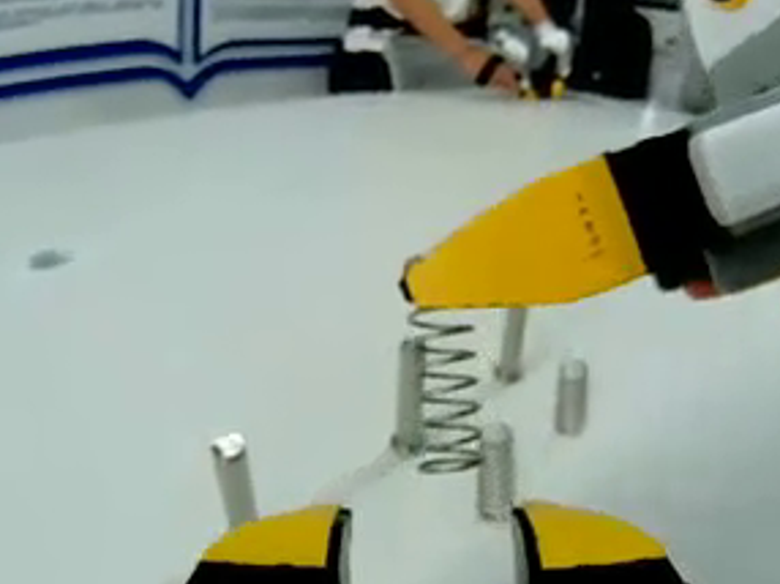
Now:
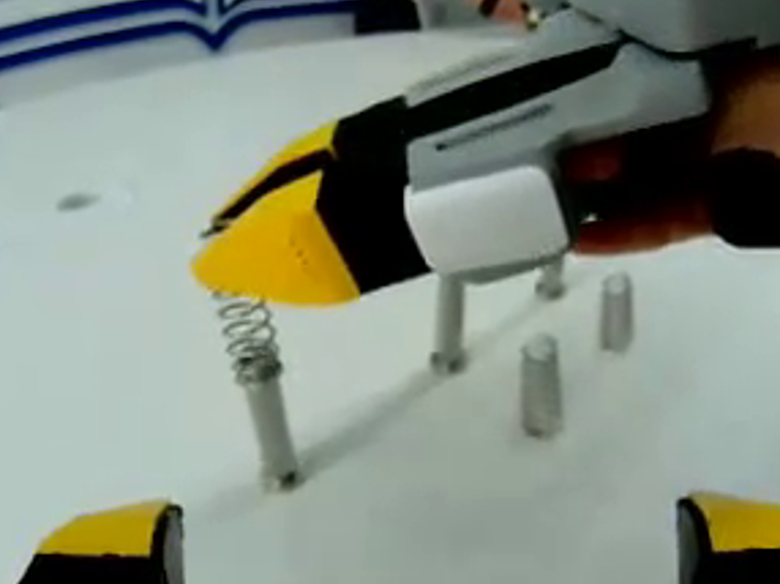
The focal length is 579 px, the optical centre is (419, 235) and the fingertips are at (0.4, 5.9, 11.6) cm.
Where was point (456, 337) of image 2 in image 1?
[416, 420]
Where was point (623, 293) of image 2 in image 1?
[579, 379]
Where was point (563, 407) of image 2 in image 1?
[517, 487]
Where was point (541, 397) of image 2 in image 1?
[497, 478]
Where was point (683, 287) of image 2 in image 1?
[641, 372]
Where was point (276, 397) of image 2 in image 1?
[244, 474]
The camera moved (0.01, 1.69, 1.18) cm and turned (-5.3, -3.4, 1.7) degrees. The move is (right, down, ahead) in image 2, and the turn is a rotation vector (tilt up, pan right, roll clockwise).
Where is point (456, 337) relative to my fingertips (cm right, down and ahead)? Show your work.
In image 1: (416, 420)
Lens distortion: too large to triangulate
Depth by eye ≈ 24.7 cm
Right of the camera = (x − centre x) × depth / focal length = (456 − 419) × 24.7 / 579 = 1.6 cm
Down from the camera = (y − centre y) × depth / focal length = (337 − 235) × 24.7 / 579 = 4.4 cm
Offset = (right, down, depth) − fingertips = (1.6, 4.4, 24.7) − (0.4, 5.9, 11.6) = (1.2, -1.5, 13.1) cm
Is that point where the fingertips would close? no
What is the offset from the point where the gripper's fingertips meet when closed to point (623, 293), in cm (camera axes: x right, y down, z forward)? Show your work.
In image 1: (579, 379)
Lens distortion: too large to triangulate
Depth by eye ≈ 28.9 cm
Right of the camera ≈ 10.7 cm
Down from the camera ≈ 3.0 cm
Offset = (right, down, depth) − fingertips = (10.7, 3.0, 28.9) − (0.4, 5.9, 11.6) = (10.3, -2.9, 17.3) cm
Is that point where the fingertips would close? no
